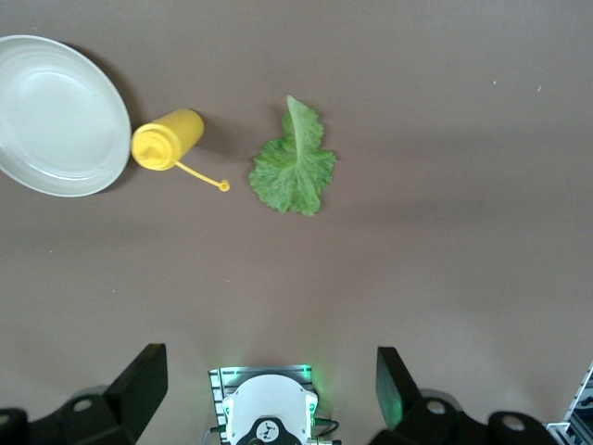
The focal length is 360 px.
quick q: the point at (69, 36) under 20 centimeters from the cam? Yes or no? no
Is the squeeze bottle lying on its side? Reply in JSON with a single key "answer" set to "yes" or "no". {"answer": "yes"}
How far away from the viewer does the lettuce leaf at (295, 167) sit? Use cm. 49.4 centimeters
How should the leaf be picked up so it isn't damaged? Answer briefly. Gently, by its thick stem.
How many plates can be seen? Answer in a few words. Just one plate.
